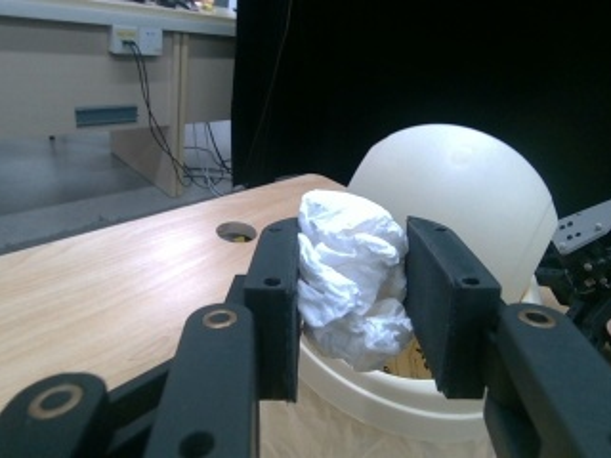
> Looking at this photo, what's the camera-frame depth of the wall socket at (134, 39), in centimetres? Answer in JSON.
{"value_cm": 134.1}
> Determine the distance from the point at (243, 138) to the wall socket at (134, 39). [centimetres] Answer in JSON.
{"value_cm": 47.4}
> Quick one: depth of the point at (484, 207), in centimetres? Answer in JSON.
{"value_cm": 16.8}
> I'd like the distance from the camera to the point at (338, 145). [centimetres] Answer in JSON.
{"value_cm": 127.2}
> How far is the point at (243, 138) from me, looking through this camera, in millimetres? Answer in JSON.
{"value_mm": 1541}
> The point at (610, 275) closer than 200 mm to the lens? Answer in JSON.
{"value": false}
